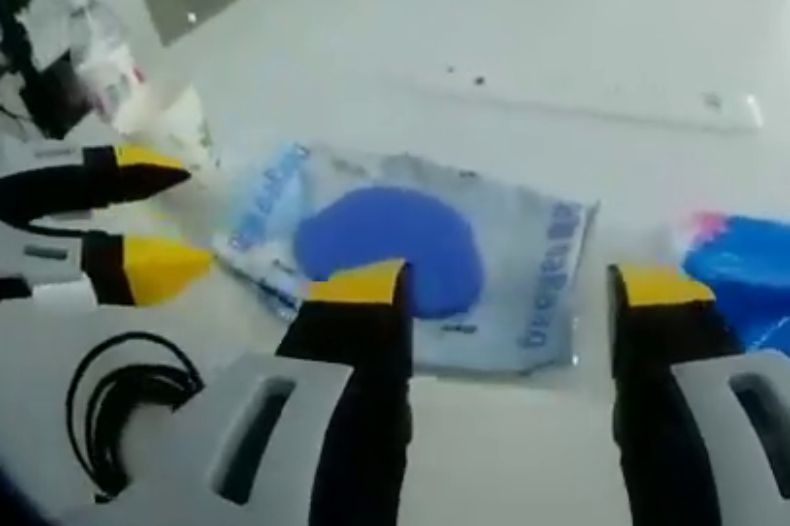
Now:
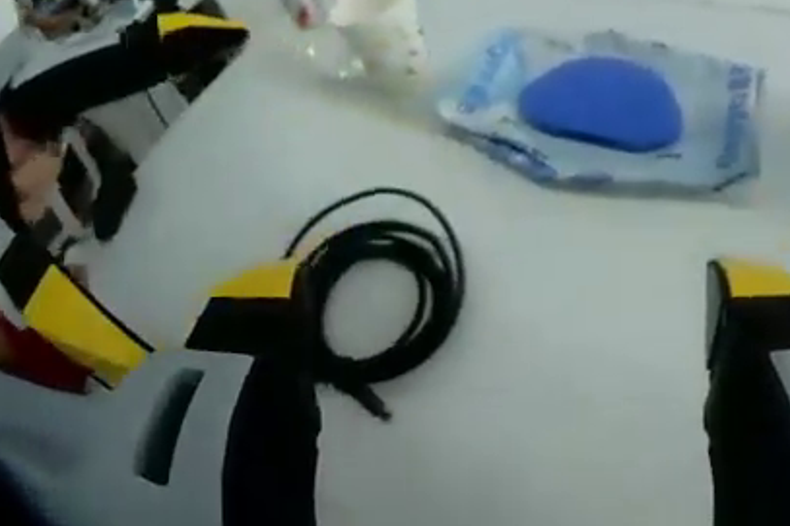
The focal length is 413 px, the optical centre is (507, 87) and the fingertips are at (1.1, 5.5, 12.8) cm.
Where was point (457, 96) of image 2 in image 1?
[231, 227]
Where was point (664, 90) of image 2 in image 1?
[466, 235]
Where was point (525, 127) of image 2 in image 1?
[297, 274]
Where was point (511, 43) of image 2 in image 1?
[295, 165]
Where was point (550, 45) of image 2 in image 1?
[339, 168]
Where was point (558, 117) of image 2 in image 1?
[333, 266]
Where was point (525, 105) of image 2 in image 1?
[300, 247]
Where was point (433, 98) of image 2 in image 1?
[210, 226]
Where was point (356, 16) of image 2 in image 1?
[141, 115]
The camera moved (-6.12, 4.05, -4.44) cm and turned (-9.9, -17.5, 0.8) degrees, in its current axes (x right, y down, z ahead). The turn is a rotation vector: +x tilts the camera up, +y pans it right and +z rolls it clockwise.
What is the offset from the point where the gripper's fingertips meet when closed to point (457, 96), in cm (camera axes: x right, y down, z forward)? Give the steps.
Match in image 1: (231, 227)
Lens distortion: too large to triangulate
Depth by eye ≈ 29.2 cm
Right of the camera = (x - centre x) * depth / focal length = (457 - 507) * 29.2 / 413 = -3.5 cm
Down from the camera = (y - centre y) * depth / focal length = (96 - 87) * 29.2 / 413 = 0.6 cm
Offset = (right, down, depth) - fingertips = (-3.5, 0.6, 29.2) - (1.1, 5.5, 12.8) = (-4.6, -4.9, 16.4) cm
Would the fingertips close on that exact spot? no
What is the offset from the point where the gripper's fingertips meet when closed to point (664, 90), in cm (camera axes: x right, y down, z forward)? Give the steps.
Match in image 1: (466, 235)
Lens distortion: too large to triangulate
Depth by eye ≈ 25.9 cm
Right of the camera ≈ 10.4 cm
Down from the camera ≈ 0.2 cm
Offset = (right, down, depth) - fingertips = (10.4, 0.2, 25.9) - (1.1, 5.5, 12.8) = (9.3, -5.3, 13.1) cm
Would the fingertips close on that exact spot? no
